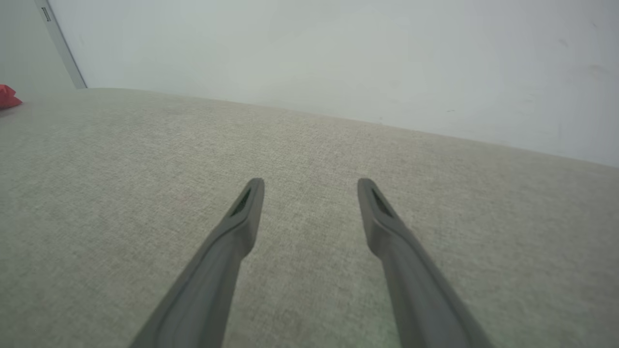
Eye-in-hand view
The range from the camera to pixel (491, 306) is 9.6cm.
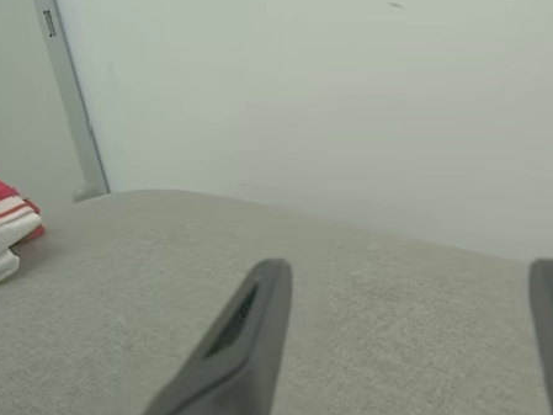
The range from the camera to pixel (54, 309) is 41.6cm.
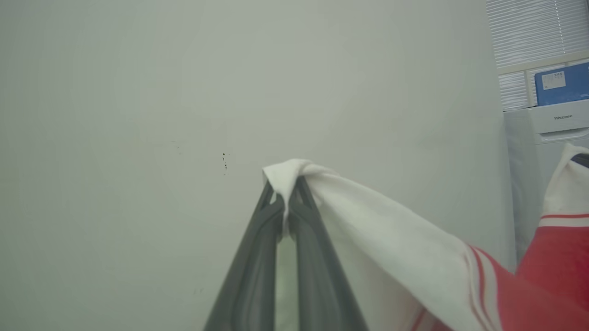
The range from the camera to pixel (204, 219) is 42.4cm.
